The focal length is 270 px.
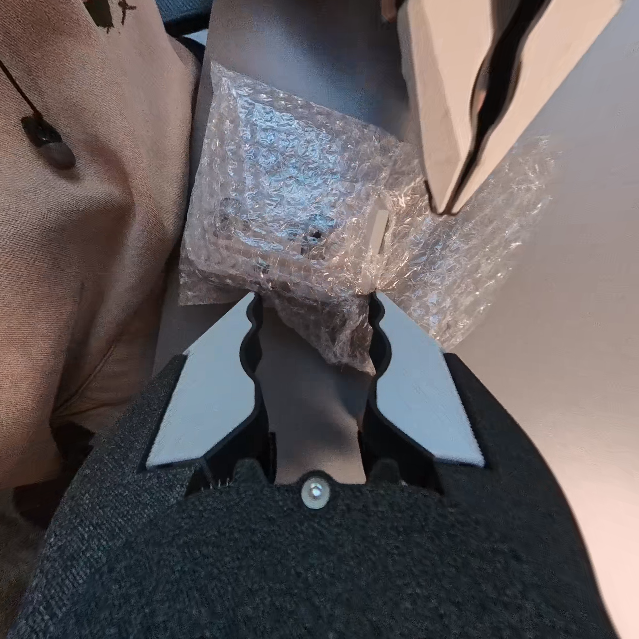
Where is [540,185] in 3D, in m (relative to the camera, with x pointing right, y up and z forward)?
(0.111, 0.067, 0.134)

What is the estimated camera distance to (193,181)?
187 millimetres

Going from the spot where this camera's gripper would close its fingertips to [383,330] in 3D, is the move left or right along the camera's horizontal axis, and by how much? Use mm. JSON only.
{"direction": "right", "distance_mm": 25}

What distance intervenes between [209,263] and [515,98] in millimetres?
136

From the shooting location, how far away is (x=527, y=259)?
13.5 centimetres

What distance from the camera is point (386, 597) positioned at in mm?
40

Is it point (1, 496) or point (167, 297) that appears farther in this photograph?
point (1, 496)

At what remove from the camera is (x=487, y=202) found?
14.0 cm

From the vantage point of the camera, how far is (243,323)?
106 mm

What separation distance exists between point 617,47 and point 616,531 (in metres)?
0.23

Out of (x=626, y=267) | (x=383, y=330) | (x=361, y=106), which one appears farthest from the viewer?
(x=361, y=106)

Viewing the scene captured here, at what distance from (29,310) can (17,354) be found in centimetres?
2.2

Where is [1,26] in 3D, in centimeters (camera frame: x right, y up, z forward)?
(-13.7, 12.6, 11.6)

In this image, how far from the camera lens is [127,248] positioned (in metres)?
0.16

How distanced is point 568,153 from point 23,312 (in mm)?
277

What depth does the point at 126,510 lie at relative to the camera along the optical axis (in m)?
0.05

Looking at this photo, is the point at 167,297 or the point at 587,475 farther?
the point at 167,297

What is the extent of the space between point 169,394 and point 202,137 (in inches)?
7.40

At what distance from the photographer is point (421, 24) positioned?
0.248 ft

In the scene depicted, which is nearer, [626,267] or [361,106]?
[626,267]

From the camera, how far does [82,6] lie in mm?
129

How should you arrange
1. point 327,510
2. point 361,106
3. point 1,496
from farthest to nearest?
point 1,496, point 361,106, point 327,510

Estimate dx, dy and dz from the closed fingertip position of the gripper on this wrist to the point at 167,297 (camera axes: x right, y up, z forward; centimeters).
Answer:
(-10.7, 0.1, 3.6)

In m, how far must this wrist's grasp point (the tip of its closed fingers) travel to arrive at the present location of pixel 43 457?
0.20

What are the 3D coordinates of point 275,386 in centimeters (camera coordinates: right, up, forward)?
(-2.7, -4.2, 16.7)

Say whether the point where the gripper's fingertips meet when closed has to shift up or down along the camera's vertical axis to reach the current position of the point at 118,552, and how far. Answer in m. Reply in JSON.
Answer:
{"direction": "down", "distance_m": 0.053}

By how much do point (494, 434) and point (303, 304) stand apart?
0.297 feet
